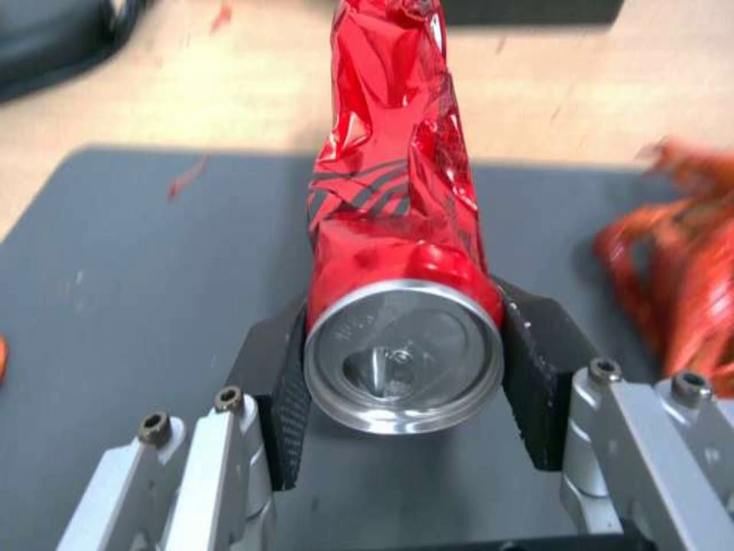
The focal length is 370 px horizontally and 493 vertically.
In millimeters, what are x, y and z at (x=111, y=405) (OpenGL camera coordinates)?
(-96, -36, -138)

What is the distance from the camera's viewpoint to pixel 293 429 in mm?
85

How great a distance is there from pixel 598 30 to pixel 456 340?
0.883ft

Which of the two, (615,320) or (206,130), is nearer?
(615,320)

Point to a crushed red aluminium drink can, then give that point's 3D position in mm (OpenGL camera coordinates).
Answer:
(398, 252), at (8, 5, -88)

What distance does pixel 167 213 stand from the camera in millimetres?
186

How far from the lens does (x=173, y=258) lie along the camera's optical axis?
6.73 inches

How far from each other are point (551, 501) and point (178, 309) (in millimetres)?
151

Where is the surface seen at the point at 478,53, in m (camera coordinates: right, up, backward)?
(0.077, 0.116, -0.254)

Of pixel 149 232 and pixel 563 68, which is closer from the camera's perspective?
pixel 149 232

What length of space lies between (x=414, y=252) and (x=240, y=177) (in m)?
0.138

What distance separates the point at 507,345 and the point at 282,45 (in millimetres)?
239

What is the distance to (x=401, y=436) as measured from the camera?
12.9cm

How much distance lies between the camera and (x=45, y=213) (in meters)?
0.189

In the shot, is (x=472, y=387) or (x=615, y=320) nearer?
(x=472, y=387)

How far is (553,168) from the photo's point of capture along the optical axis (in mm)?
193

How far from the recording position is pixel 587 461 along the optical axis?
0.232 ft

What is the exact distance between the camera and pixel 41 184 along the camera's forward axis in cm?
20.1
